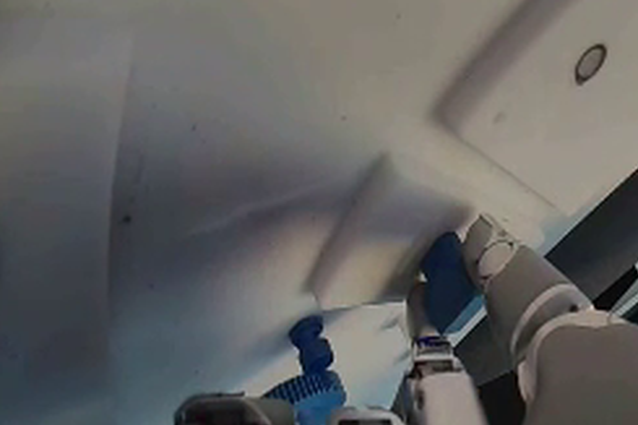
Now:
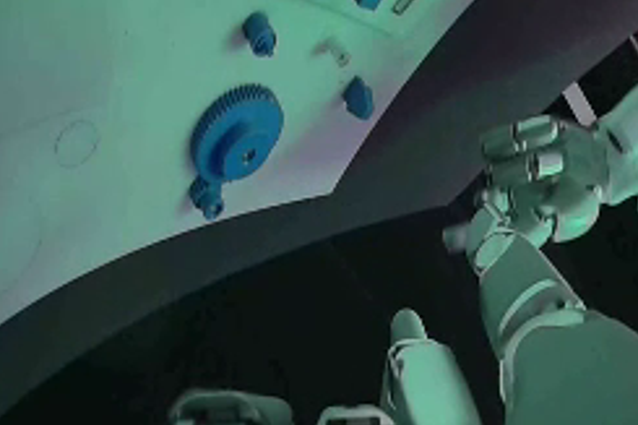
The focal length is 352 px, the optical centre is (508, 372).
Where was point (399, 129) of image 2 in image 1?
[470, 349]
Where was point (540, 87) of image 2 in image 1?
[612, 275]
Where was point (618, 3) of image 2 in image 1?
out of view
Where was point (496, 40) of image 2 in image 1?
[577, 260]
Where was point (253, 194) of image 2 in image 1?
out of view
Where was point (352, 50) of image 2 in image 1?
hidden
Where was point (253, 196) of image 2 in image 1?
out of view
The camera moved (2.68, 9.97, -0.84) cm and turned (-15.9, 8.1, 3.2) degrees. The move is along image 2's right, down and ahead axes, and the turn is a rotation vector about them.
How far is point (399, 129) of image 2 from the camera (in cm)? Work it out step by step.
Match in image 1: (470, 349)
Lens distortion: too large to triangulate
Depth ≈ 33.5 cm
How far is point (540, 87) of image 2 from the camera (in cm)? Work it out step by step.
Match in image 1: (612, 275)
Lens distortion: too large to triangulate
Depth ≈ 50.1 cm
